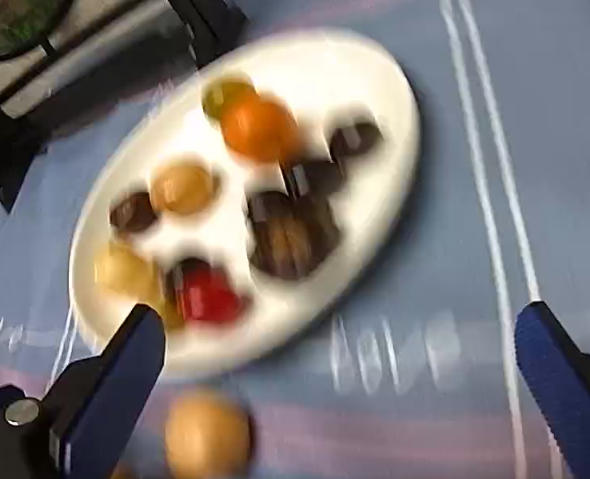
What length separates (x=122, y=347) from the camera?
102 mm

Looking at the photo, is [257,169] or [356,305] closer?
[356,305]

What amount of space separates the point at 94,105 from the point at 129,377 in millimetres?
481

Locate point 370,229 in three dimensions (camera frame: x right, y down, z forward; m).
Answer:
(0.033, -0.004, 0.213)

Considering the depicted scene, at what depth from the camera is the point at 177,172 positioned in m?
0.315

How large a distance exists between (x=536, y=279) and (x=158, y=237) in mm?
248

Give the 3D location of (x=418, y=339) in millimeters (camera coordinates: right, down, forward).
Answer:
(52, 44, 203)

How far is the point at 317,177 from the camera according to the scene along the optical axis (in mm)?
258

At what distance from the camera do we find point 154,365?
0.384 ft

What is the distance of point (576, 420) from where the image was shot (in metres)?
0.080

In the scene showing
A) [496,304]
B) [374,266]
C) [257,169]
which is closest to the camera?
[496,304]

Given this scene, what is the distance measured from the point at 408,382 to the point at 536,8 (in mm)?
235

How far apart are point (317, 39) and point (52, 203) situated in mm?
324

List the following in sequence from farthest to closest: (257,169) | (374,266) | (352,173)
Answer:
(257,169) > (352,173) > (374,266)

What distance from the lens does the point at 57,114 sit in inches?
20.71

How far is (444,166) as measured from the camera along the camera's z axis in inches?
9.48

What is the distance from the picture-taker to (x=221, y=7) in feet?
1.494

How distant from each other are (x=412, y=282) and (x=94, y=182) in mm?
339

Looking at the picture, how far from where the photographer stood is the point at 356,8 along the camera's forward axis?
361 millimetres

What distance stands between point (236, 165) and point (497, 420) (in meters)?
0.240

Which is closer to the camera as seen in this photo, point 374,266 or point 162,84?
point 374,266

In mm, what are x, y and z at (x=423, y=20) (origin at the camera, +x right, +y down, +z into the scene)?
(88, -151, 308)

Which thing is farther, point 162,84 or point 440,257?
point 162,84
